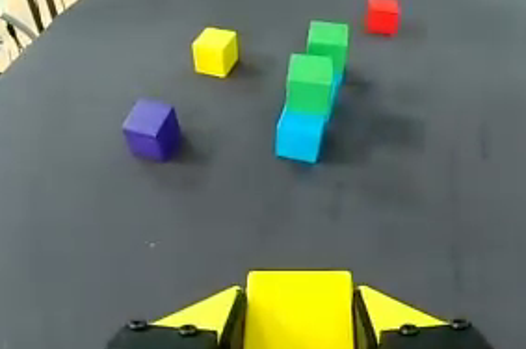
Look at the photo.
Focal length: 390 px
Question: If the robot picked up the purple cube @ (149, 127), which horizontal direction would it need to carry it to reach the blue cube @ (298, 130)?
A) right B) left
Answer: A

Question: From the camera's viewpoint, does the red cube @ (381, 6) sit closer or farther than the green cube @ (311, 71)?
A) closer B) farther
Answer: B

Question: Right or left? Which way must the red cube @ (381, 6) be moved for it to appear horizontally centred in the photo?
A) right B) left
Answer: B

